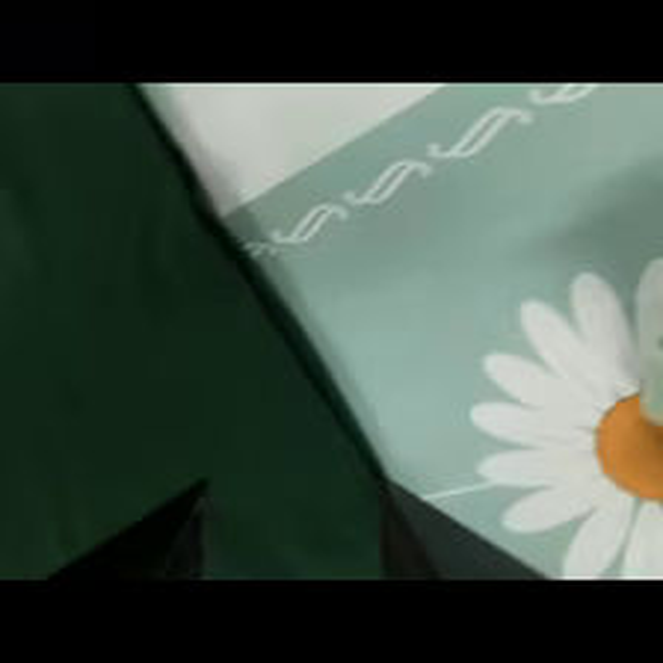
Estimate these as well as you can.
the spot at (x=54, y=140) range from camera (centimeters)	31
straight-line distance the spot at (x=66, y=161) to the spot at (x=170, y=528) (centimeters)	22
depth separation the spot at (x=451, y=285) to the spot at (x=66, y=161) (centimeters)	7
